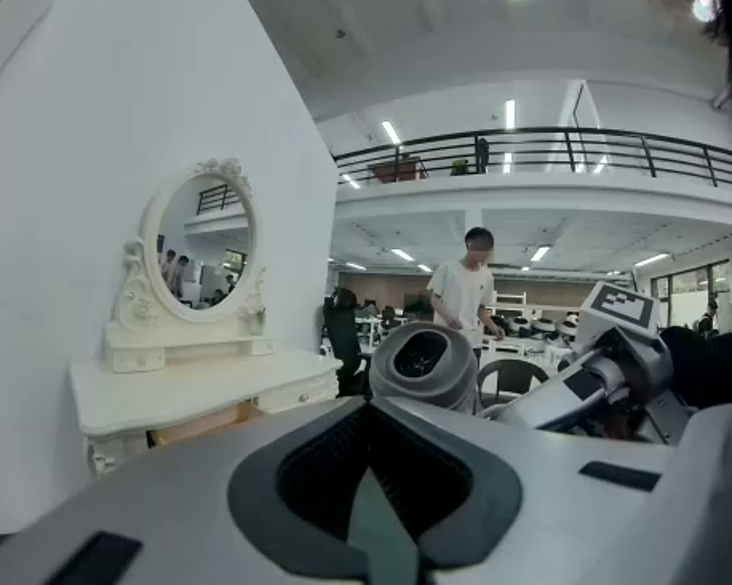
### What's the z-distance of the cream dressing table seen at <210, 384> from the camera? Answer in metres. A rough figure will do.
0.65 metres

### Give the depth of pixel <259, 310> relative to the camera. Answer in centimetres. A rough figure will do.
104 centimetres

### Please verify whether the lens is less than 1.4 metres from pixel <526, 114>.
no

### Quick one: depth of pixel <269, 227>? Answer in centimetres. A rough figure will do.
116 centimetres

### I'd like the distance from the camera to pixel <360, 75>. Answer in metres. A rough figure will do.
3.45 metres

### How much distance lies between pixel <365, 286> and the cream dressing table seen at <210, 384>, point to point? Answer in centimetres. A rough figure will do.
569 centimetres

